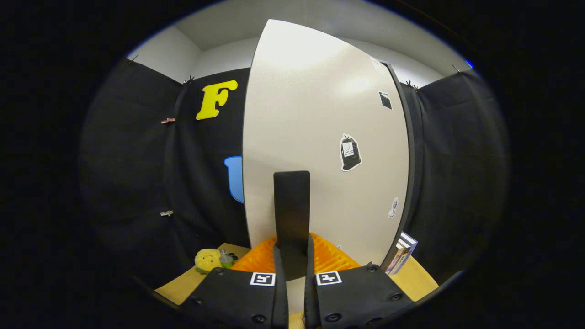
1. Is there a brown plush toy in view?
No
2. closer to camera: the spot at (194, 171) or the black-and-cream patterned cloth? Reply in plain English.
This image doesn't seem to have a black-and-cream patterned cloth in it.
3. distance from camera to the spot at (189, 263)? Reply in plain English.
Maybe 65.3 cm.
4. Can you see a yellow plush toy?
Yes
